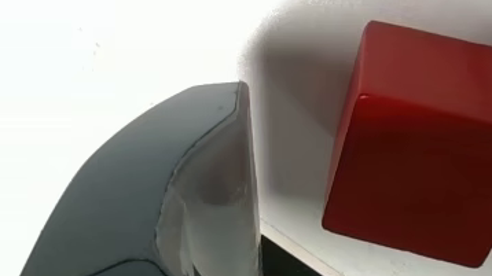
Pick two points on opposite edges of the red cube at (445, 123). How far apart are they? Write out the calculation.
Physical size ≈ 5.4 cm
Endpoints: (413, 251), (467, 42)
Apparent size = √((467 − 413)² + (251 − 42)²) = 216 px
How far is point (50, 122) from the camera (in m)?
0.19
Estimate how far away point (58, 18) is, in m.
0.16
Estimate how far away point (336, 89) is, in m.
0.15
